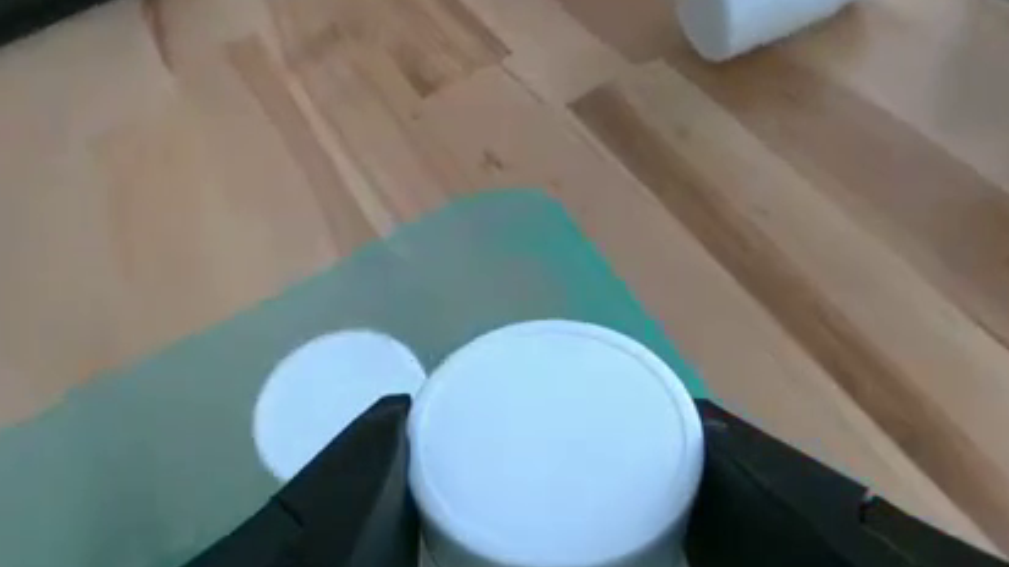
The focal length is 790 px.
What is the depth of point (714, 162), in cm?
27.5
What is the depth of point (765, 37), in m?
0.292
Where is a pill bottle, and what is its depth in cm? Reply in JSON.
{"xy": [548, 492], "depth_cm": 8.8}
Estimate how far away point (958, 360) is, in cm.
21.6
